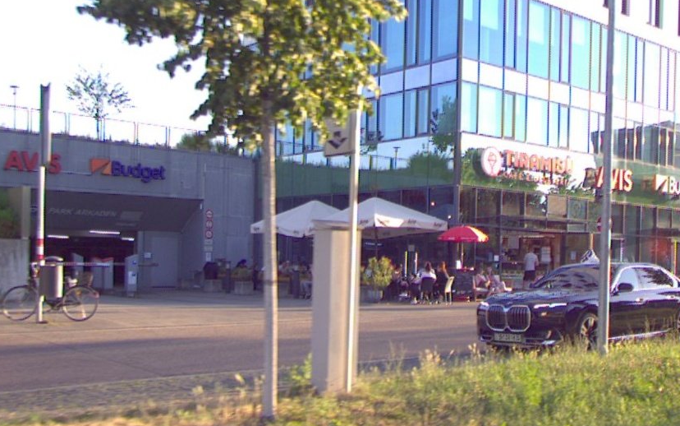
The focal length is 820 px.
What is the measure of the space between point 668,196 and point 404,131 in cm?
1397

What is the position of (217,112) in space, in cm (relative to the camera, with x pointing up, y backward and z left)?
(80, -692, 103)

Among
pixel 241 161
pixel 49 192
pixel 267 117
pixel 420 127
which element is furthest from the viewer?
pixel 241 161

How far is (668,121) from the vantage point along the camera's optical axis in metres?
36.6

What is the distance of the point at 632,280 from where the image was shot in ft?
45.4

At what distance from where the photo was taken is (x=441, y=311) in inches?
838

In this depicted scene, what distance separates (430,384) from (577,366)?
1.65 metres

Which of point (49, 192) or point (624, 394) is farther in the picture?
point (49, 192)

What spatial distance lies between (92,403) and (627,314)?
9219 mm

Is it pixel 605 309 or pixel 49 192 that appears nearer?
pixel 605 309

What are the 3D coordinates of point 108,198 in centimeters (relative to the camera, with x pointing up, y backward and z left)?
(54, -3314, 932)

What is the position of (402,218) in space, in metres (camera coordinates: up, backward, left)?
(-0.19, -26.35, -2.00)

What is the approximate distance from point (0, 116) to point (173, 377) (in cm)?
2938

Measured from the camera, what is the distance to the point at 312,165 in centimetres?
3392

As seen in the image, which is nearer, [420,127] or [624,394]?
[624,394]

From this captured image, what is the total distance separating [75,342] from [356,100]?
790 centimetres

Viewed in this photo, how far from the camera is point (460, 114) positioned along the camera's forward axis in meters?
27.7

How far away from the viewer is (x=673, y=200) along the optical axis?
3660 cm

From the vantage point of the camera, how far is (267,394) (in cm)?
760

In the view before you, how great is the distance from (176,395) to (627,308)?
857 centimetres

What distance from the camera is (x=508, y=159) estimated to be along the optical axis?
28930 millimetres

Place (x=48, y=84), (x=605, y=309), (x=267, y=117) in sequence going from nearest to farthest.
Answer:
(x=267, y=117)
(x=605, y=309)
(x=48, y=84)

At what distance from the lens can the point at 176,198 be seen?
34.8 meters
